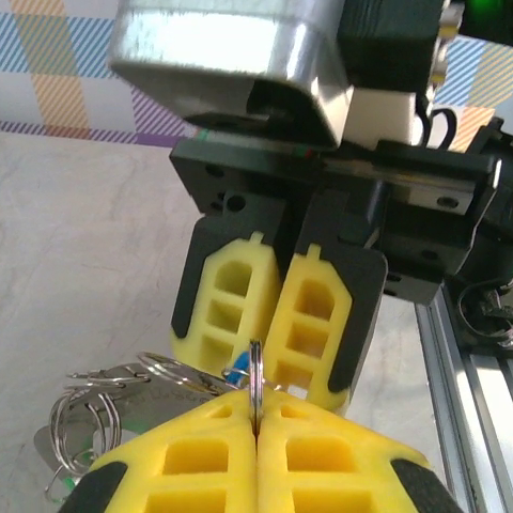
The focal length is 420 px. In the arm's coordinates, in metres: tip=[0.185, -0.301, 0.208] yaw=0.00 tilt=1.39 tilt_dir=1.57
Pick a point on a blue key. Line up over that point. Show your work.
Blue key: pixel (237, 363)
Spot straight below the gripper: below the image
Gap right in the image: about -0.005 m
Gap up in the image: about 0.023 m
Image right, in the arm's axes = (cos(yaw), sin(yaw)) = (cos(0.00), sin(0.00)) = (1.000, 0.000)
Image up, in the arm's axes = (-sin(yaw), cos(yaw)) = (0.000, 1.000)
Move = gap right * image right + gap up * image up = -0.005 * (1.000, 0.000) + 0.023 * (0.000, 1.000) = (-0.005, 0.023) m
Target = tip + move = (0.185, -0.301) + (-0.005, 0.023) = (0.180, -0.278) m
Distance to move = sqrt((-0.005)^2 + 0.023^2) = 0.024 m
Already lined up (within 0.02 m)? 0.024 >= 0.02, so no
